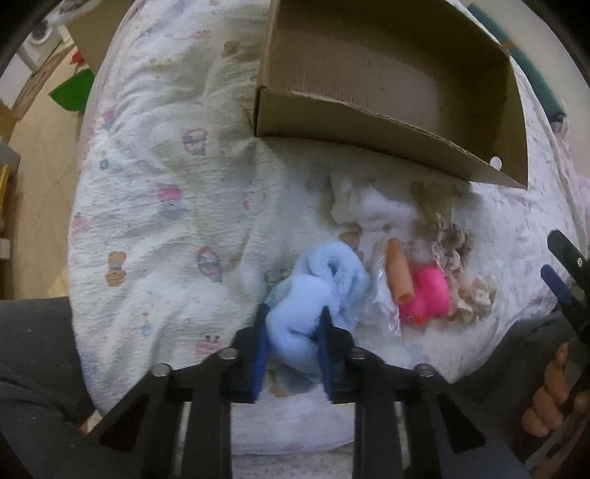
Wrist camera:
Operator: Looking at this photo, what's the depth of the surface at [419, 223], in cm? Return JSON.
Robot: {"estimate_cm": 19.1}
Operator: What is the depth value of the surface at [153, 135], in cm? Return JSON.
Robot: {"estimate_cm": 14.2}
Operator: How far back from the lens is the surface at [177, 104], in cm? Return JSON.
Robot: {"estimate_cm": 15.5}
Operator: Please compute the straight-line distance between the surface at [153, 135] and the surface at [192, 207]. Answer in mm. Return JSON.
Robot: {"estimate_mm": 75}
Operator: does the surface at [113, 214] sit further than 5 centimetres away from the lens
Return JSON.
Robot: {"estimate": true}
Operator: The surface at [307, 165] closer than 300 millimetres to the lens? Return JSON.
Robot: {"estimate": true}
